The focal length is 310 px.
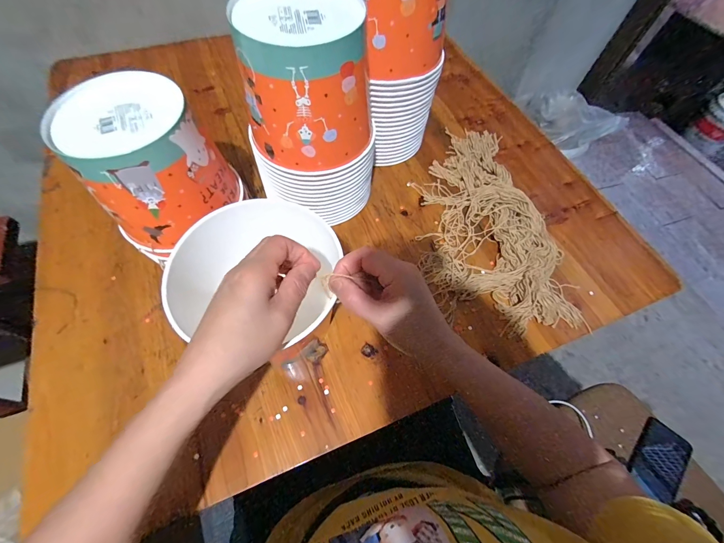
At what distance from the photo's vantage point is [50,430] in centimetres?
34.2

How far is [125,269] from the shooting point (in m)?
0.43

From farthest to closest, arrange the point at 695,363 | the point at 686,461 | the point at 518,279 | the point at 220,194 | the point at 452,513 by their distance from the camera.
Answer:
the point at 695,363 > the point at 686,461 > the point at 518,279 > the point at 220,194 > the point at 452,513

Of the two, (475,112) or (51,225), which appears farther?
(475,112)

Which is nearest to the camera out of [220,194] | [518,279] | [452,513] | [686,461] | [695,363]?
[452,513]

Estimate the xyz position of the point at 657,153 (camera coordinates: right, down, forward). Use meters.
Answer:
(1.846, -0.739, 1.923)

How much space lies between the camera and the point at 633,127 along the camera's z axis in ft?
6.58

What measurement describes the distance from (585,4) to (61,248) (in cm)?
141.8

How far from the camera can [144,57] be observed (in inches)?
25.45

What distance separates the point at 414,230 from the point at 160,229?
34.0 centimetres

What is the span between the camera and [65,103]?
1.042 ft

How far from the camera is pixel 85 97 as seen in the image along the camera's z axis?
12.81 inches

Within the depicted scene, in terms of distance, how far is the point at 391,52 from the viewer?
38.6 centimetres

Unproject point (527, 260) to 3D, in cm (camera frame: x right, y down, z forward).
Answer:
(23.5, -1.6, 43.9)

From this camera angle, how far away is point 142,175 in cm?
30.5

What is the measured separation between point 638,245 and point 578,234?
9.1 cm

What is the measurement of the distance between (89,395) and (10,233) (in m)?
0.63

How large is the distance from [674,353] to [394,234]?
4.251 feet

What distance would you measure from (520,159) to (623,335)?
990 millimetres

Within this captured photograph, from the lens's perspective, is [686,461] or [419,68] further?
[686,461]

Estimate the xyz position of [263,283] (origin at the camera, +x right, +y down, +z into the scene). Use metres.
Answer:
(-0.070, 0.008, 0.221)

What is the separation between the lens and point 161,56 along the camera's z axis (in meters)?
0.65

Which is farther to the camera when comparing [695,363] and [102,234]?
[695,363]
